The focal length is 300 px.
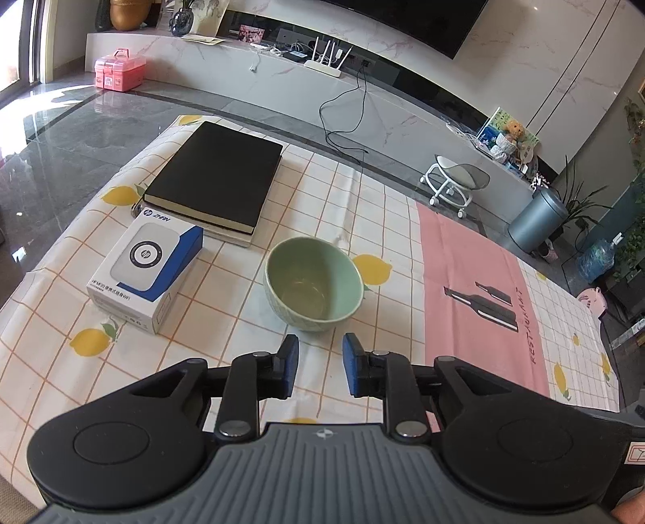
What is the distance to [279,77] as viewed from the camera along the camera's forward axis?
4.496 ft

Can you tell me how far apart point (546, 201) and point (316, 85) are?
1.507 m

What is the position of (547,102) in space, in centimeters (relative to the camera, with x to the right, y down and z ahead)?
(146.6, -109.2, 132.2)

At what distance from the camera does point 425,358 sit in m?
0.345

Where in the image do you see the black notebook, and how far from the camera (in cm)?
(218, 177), 36.5 cm

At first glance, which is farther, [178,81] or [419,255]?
[178,81]

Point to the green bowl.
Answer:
(313,284)

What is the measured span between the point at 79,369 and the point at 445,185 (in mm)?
1559

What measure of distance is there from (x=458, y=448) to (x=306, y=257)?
0.927 ft

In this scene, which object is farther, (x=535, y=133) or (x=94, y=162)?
(x=535, y=133)

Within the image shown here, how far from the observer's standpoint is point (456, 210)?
1.564 m

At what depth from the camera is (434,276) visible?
0.446 m

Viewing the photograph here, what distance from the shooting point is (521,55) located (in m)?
1.163

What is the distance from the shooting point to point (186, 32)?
122.7 cm

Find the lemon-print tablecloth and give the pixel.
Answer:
(73,290)

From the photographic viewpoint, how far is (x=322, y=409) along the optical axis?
0.264 metres

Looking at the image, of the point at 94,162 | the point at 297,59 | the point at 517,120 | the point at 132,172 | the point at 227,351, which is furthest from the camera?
the point at 517,120

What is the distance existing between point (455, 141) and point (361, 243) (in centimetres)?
144.2

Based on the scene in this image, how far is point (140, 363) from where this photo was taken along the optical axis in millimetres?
226

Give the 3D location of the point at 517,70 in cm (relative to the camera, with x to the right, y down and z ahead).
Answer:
(118.6, -121.8, 124.9)
